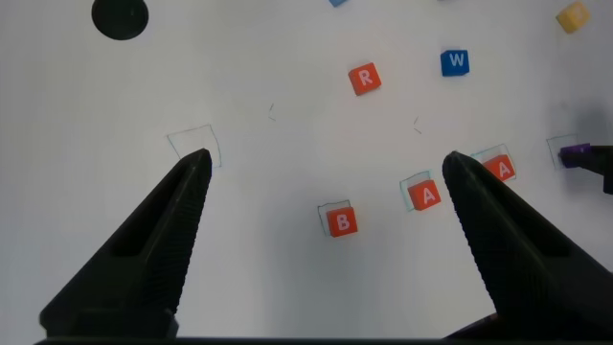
Going straight from the yellow block at [573, 17] to the blue block at [454, 57] covers 199 millimeters.
For the blue block at [454, 57], the width is 34 millimeters.
A gripper closing on the orange-red block at [341, 217] needs an opening of about 33 millimeters.
